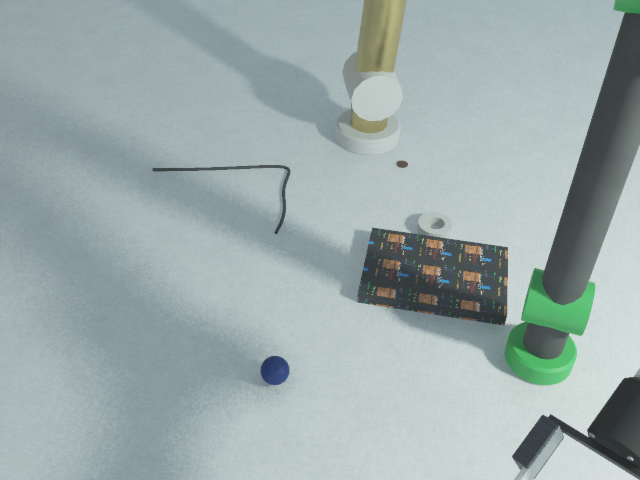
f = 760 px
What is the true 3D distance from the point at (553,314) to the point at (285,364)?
About 35.8 cm, straight-line.
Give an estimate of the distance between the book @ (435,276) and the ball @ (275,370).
They're about 31.0 cm apart.
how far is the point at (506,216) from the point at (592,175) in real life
Close to 48.6 cm.
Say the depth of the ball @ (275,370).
Maybe 101.4 cm.
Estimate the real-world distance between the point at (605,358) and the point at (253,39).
Around 110.2 cm, point to point.
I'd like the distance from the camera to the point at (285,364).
Around 102.4 cm.
